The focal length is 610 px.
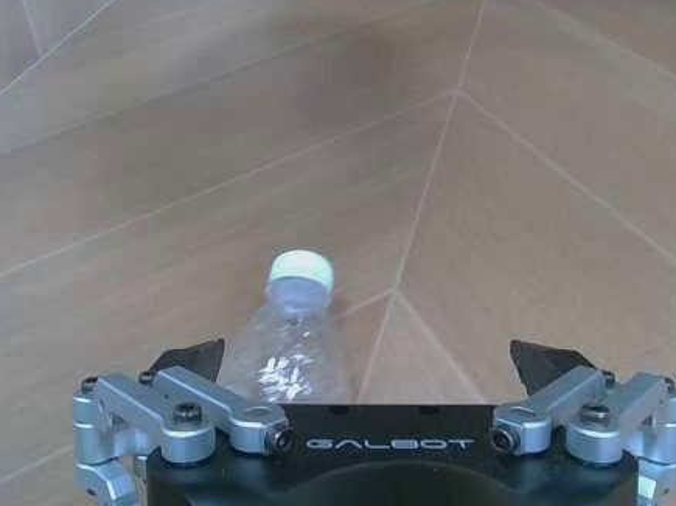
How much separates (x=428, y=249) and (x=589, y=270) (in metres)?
0.090

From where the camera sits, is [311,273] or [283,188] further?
[283,188]

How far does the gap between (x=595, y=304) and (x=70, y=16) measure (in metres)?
0.580

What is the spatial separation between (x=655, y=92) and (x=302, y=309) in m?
0.314

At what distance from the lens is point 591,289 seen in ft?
1.079

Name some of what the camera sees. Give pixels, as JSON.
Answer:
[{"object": "clear plastic bottle", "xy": [286, 342]}]

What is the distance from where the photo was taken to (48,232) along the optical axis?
406 mm

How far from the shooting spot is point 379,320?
0.331 meters

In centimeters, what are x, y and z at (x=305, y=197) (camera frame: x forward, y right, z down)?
(40.0, -2.1, -3.7)

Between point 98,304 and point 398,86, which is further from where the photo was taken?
point 398,86

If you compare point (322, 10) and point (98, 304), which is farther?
point (322, 10)

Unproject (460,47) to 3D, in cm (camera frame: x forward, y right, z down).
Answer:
(49.5, 10.2, -17.1)

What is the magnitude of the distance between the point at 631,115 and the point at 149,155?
13.62 inches

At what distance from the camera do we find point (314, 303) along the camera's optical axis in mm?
302

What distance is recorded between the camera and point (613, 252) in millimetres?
343

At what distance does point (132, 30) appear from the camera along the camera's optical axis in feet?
1.914

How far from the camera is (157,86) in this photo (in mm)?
511

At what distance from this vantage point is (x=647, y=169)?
38.2cm
